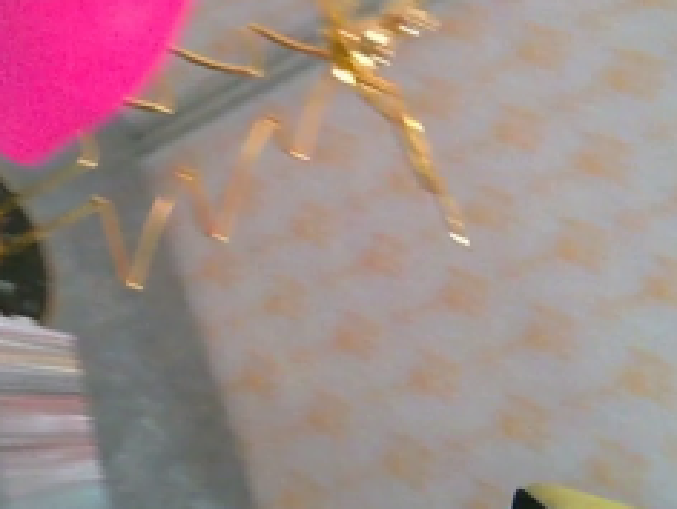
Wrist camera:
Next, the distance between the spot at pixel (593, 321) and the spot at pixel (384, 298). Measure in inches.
~8.2 inches
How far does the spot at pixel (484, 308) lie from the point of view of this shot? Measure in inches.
~30.1 inches
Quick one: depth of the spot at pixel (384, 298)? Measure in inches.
~31.2 inches
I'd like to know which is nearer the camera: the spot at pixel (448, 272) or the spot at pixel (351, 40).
the spot at pixel (351, 40)
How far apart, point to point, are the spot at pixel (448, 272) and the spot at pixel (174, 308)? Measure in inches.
~11.7 inches
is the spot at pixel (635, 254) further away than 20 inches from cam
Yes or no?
yes
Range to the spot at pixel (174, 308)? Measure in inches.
~29.5 inches
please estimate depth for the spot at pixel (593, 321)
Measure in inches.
~29.0 inches
